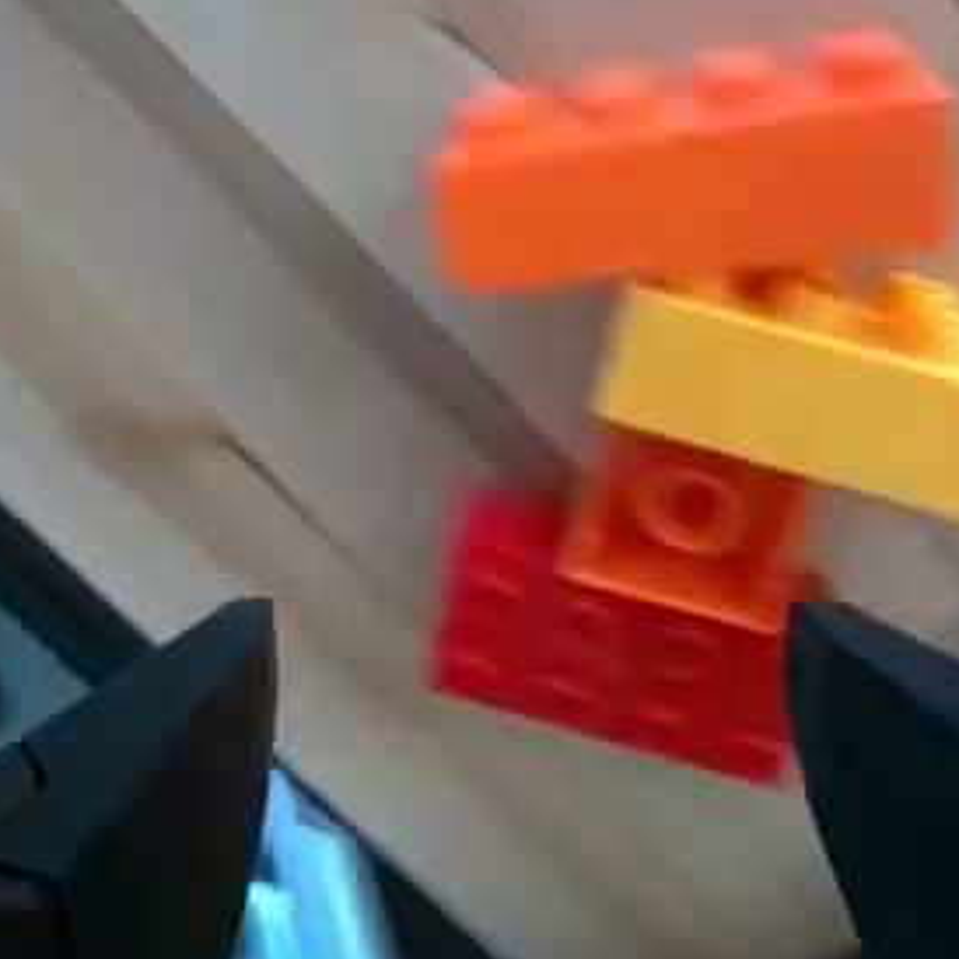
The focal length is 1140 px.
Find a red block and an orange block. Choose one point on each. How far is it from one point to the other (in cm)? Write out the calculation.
Red block: at (635, 673), depth ~ 18.2 cm
Orange block: at (775, 166), depth ~ 13.5 cm
Offset across the image ~ 7.0 cm
Depth offset = 18.2 - 13.5 = 4.7 cm
Distance = sqrt(offset across the image**2 + depth offset**2) = sqrt(7.0**2 + 4.7**2) = 8.4 cm
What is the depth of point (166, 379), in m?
0.21
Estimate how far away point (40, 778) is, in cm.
6.9
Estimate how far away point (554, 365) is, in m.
0.19
